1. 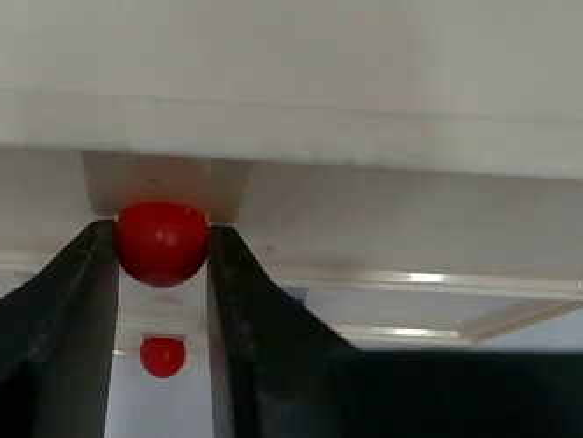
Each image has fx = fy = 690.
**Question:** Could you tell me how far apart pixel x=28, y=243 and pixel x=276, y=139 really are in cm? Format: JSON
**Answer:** {"answer_cm": 7.9}

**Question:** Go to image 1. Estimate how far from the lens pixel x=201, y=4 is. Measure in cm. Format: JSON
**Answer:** {"answer_cm": 10.6}

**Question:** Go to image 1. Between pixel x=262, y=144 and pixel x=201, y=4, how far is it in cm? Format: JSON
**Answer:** {"answer_cm": 2.6}

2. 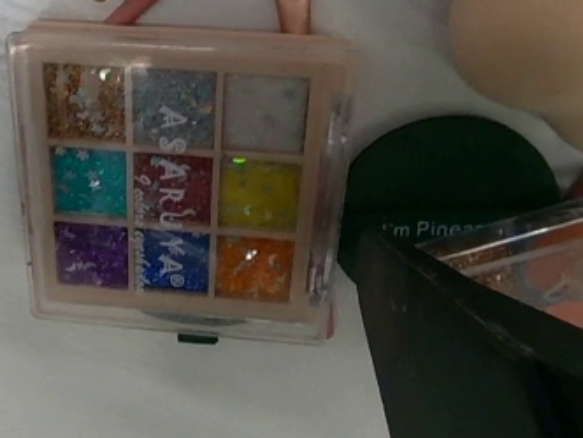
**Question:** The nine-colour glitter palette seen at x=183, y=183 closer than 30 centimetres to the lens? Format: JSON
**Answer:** {"answer": true}

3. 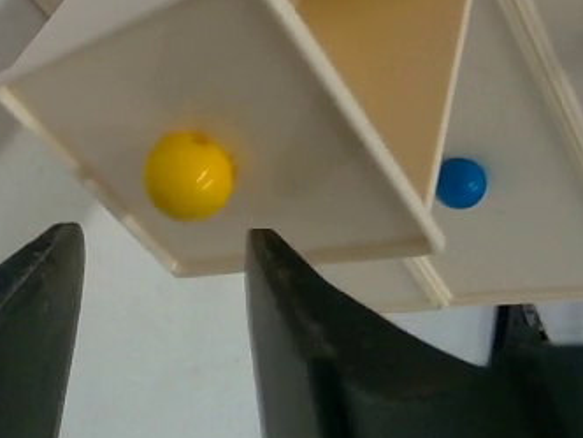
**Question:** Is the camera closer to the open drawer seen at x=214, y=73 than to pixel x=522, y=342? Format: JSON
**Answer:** {"answer": true}

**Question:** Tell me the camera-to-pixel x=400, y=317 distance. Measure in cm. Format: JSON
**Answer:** {"answer_cm": 46.6}

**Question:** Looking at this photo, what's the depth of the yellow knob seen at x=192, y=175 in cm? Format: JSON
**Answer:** {"answer_cm": 13.6}

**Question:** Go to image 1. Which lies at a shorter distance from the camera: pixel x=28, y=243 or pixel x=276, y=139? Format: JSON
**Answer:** {"answer": "pixel x=276, y=139"}

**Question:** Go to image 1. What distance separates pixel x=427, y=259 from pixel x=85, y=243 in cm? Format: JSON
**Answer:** {"answer_cm": 7.9}

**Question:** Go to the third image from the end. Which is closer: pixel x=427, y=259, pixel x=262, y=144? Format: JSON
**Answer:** {"answer": "pixel x=262, y=144"}

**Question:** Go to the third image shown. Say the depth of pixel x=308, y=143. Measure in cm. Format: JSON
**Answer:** {"answer_cm": 13.0}

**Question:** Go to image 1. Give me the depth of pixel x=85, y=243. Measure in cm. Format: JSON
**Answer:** {"answer_cm": 12.4}

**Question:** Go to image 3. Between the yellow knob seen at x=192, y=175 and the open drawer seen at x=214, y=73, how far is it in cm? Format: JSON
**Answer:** {"answer_cm": 2.3}

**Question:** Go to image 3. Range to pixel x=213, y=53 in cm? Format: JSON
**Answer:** {"answer_cm": 11.9}

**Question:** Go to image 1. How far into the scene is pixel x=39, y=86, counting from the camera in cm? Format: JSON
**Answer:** {"answer_cm": 9.7}

